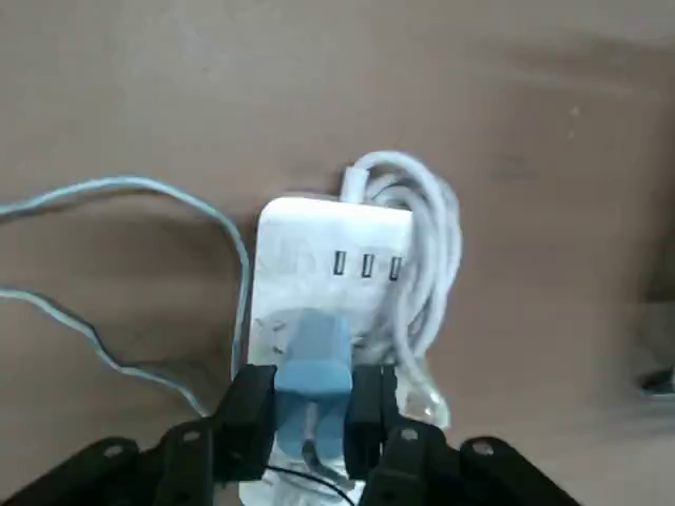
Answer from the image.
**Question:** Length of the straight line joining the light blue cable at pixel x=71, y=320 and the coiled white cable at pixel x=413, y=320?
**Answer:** Approx. 16.4 centimeters.

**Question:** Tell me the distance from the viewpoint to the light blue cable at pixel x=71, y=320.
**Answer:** Approx. 19.5 centimeters.

